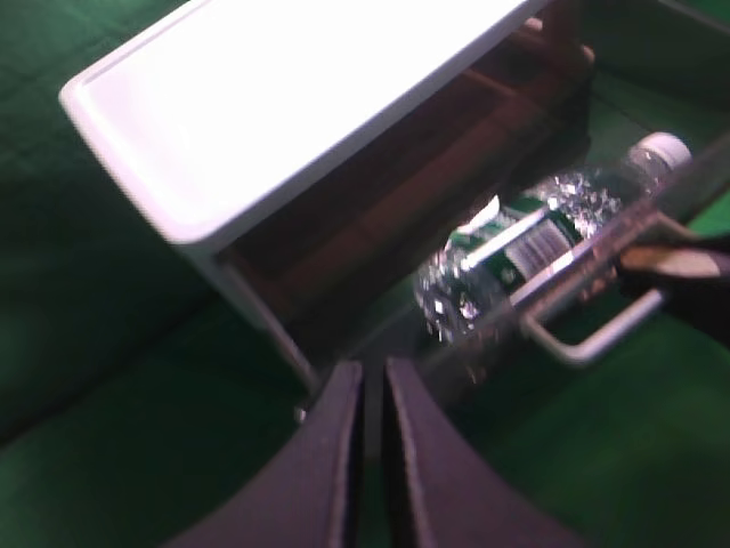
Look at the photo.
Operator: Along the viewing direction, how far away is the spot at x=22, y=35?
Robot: 17.7 inches
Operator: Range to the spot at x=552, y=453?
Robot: 18.2 inches
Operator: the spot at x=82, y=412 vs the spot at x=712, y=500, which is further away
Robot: the spot at x=82, y=412
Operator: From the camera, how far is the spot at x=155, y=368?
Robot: 24.4 inches
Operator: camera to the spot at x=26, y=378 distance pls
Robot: 23.4 inches
